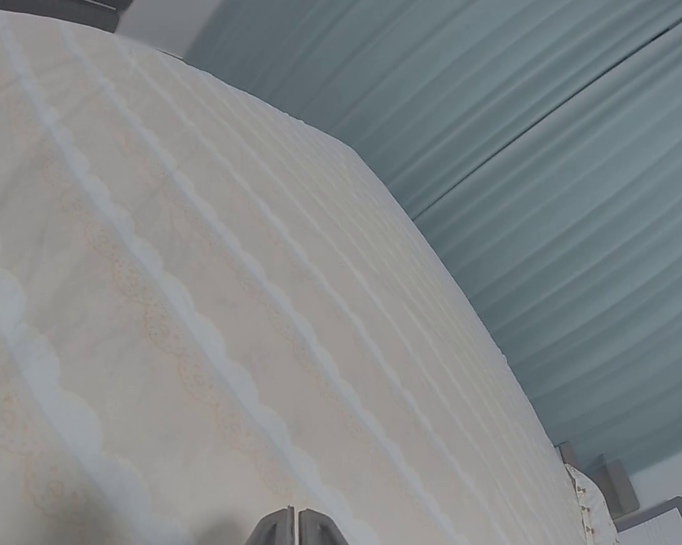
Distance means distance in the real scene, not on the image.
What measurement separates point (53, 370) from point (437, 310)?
1.931 ft

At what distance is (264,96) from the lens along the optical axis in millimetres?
1610

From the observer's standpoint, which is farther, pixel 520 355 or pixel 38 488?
pixel 520 355

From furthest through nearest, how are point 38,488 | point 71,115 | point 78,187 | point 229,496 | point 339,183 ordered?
point 339,183 → point 71,115 → point 78,187 → point 229,496 → point 38,488

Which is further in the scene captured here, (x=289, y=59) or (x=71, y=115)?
(x=289, y=59)

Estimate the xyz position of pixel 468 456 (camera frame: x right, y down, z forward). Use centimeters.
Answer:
(15.1, 19.8, 32.0)

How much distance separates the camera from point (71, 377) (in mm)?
92

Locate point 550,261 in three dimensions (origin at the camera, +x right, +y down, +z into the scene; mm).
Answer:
(868, -80, 1273)

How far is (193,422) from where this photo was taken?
0.120 metres

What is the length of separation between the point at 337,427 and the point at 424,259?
0.699m

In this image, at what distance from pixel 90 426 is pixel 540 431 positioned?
124.7 cm

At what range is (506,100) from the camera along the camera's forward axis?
123.8 cm

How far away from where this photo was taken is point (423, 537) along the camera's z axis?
0.589 ft

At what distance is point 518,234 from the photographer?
4.276 ft

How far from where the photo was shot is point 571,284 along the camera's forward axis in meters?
1.252

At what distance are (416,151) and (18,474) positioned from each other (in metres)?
1.515

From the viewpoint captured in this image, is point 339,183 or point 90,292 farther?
point 339,183

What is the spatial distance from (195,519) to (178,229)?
16.7 cm

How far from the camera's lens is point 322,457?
0.534 ft

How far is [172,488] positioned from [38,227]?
135mm

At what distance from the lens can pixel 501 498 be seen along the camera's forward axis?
331 millimetres

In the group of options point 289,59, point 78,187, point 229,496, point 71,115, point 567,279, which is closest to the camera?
point 229,496

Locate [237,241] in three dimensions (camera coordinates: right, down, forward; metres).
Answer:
(-0.075, -0.025, 0.237)
